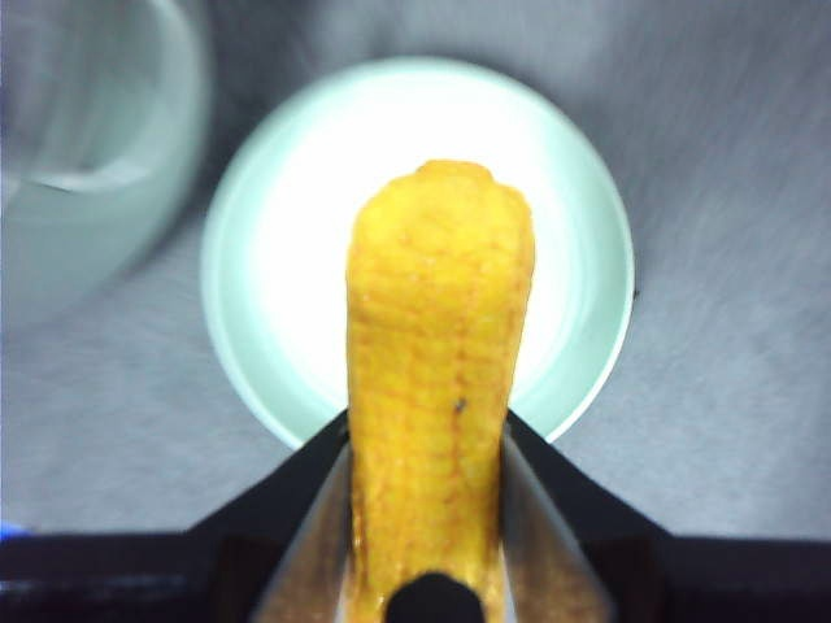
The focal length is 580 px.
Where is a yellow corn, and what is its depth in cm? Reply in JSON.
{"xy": [439, 269], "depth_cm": 9.5}
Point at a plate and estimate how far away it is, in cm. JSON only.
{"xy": [359, 129], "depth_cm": 27.9}
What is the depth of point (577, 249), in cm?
28.9
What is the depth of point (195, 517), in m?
0.33
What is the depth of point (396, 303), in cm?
9.7
